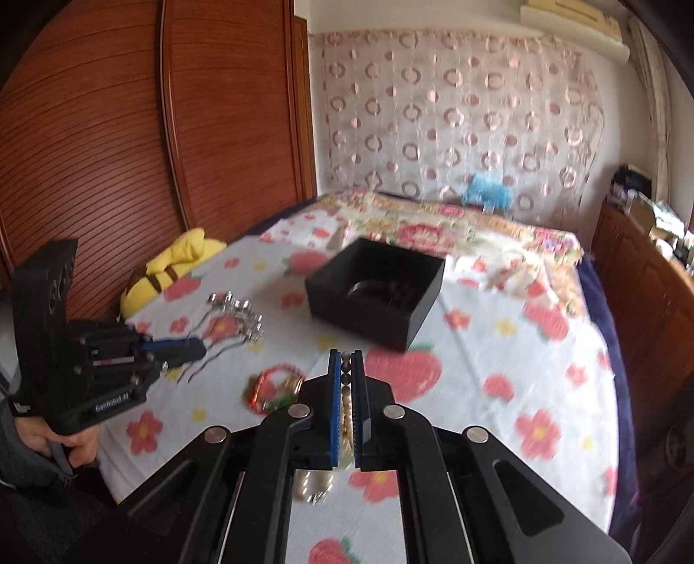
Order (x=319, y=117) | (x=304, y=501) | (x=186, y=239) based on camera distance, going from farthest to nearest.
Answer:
(x=319, y=117) > (x=186, y=239) > (x=304, y=501)

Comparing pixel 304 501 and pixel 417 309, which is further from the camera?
pixel 417 309

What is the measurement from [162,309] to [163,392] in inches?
6.86

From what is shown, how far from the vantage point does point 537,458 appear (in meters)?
0.159

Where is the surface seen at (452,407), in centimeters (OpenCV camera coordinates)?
(9.9, 10.8, 22.0)

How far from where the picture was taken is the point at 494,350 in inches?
10.53

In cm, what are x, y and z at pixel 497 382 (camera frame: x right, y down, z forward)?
(15.7, 9.3, 23.4)

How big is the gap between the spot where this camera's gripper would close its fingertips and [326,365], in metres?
0.149

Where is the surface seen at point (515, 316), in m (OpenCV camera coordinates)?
(0.229, 0.032, 0.307)

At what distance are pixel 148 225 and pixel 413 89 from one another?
193.2 centimetres

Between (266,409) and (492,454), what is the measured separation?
21.9cm

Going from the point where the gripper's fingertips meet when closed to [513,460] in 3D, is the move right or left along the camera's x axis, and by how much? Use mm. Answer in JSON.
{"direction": "right", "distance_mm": 45}

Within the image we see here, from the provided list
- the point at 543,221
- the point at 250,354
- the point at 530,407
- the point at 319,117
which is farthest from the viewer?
the point at 319,117

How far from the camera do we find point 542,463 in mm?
153

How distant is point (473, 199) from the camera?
1732 mm

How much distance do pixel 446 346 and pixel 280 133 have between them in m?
1.281

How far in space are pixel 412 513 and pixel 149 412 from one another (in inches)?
11.83

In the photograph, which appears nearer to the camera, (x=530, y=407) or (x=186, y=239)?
(x=530, y=407)

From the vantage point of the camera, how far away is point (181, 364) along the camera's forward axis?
174 mm

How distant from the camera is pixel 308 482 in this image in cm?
17.3

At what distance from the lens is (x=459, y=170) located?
5.807 feet

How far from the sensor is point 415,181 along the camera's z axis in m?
1.979

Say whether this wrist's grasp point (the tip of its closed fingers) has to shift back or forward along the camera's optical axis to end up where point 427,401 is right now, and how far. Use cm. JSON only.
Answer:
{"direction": "forward", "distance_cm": 10.0}

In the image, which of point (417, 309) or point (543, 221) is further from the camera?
point (543, 221)

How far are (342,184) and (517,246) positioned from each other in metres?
1.687

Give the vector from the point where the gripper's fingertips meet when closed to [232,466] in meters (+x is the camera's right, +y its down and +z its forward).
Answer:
(-0.035, 0.015, -0.068)

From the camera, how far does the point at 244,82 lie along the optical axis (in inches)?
32.20
